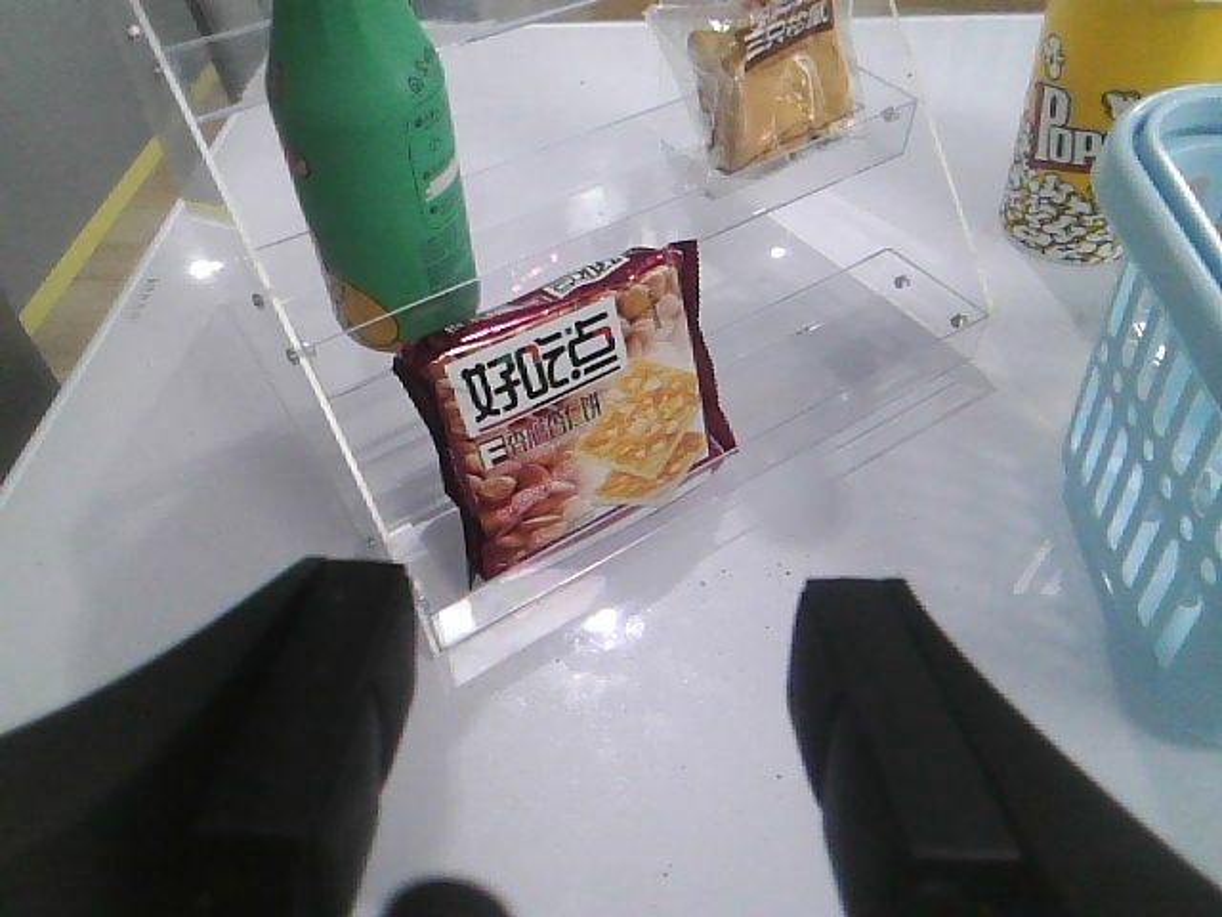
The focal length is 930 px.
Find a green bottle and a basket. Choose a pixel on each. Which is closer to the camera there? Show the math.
Green bottle: at (358, 100), depth: about 33.3 cm
Basket: at (1142, 444), depth: about 37.8 cm
Comparison: 33.3 < 37.8
Closer to the camera: green bottle
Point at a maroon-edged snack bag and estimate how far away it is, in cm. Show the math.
Position in the image: (569, 409)
Edges: (439, 464), (706, 350)
Size in the image = sqrt((706 - 439)^2 + (464 - 350)^2) = 290 px
True size: about 13.6 cm
Depth = focal length * true size / size in the image = 930 * 13.6 / 290 = 43.6 cm
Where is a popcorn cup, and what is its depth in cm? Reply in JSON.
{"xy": [1110, 52], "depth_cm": 49.9}
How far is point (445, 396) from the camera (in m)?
0.38
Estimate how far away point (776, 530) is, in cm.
46.4
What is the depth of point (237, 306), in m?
0.60
